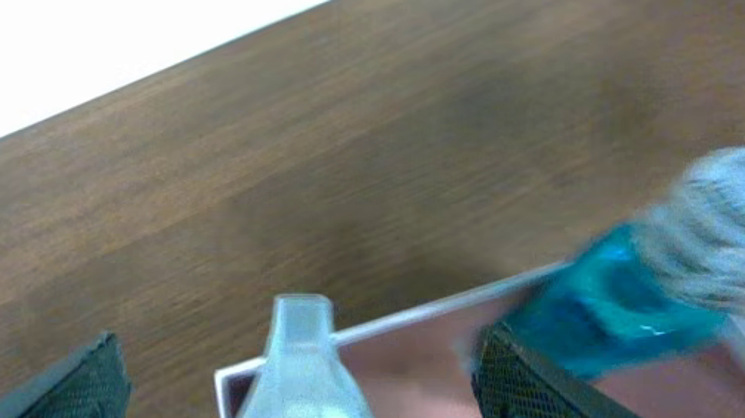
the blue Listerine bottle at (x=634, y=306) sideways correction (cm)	right: 9.5
